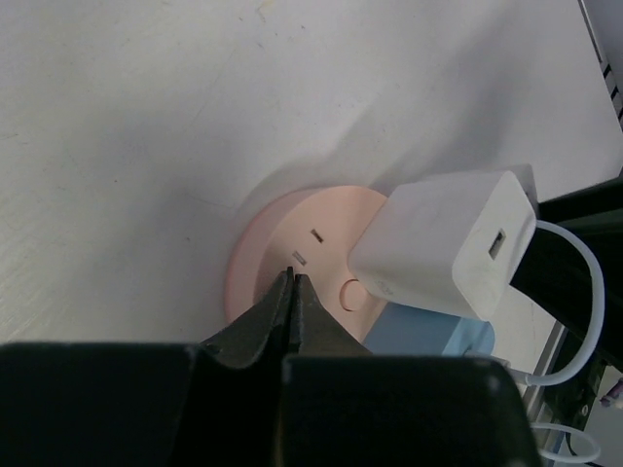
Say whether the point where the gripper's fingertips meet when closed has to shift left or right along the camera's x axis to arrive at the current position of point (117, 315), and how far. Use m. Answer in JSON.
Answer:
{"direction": "left", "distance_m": 0.068}

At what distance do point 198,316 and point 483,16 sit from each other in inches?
10.96

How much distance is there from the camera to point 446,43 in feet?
0.811

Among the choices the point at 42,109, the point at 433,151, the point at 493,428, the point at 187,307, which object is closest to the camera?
the point at 493,428

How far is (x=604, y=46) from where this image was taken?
0.427 m

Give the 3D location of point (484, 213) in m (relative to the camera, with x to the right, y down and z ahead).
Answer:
(0.061, -0.008, 0.133)

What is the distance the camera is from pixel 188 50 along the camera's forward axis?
158mm

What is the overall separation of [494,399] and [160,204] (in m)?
0.146

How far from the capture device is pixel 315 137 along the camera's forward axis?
194 millimetres

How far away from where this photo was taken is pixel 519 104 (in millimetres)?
297

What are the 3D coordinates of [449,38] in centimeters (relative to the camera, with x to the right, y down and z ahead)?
(9.2, -13.0, 24.9)

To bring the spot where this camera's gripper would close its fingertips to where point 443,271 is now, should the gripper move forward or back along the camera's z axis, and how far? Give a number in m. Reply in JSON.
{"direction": "back", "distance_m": 0.021}

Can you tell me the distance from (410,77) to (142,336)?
0.664 ft

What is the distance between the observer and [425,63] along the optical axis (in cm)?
23.7

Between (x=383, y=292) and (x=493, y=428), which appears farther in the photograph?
(x=383, y=292)

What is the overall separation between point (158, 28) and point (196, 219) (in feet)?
0.256

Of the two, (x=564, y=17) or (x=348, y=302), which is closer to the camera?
(x=348, y=302)

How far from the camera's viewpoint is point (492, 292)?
13.5 cm

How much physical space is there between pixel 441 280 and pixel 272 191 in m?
0.089

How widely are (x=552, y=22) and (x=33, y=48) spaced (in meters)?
0.378

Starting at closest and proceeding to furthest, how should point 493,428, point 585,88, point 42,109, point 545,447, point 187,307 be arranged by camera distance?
1. point 493,428
2. point 42,109
3. point 187,307
4. point 545,447
5. point 585,88

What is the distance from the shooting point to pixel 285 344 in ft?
0.267

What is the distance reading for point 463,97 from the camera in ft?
0.848

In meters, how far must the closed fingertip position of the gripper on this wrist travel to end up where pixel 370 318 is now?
0.047

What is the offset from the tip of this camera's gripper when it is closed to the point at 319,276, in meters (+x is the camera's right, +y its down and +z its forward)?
(0.010, -0.001, 0.011)

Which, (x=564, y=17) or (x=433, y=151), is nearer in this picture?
(x=433, y=151)

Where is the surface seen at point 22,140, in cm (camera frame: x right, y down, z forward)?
(-9.8, -3.3, 12.9)
